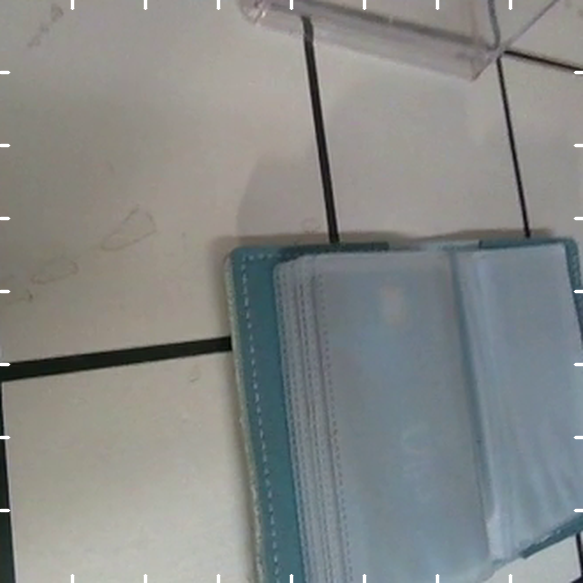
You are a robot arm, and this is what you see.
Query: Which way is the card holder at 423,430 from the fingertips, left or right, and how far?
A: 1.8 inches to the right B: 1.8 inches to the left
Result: A
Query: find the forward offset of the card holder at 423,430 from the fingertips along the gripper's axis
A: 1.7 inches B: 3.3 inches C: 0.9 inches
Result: B
